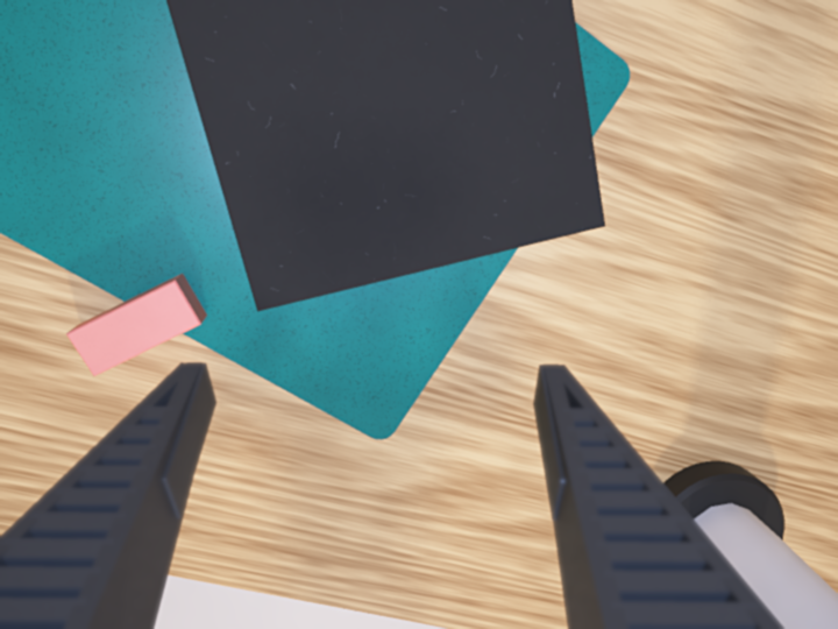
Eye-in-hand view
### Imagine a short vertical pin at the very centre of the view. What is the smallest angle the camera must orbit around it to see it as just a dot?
16°

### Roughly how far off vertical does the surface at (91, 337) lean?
90°

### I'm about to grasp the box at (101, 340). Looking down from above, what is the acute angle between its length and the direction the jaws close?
25°

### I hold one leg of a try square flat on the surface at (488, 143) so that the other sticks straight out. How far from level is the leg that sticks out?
90°

